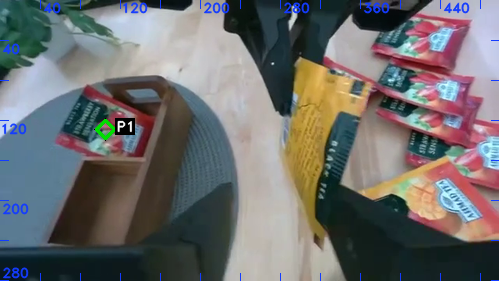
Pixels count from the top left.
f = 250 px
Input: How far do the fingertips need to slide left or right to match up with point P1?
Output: Left by 155 mm
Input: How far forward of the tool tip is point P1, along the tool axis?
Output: Approx. 141 mm
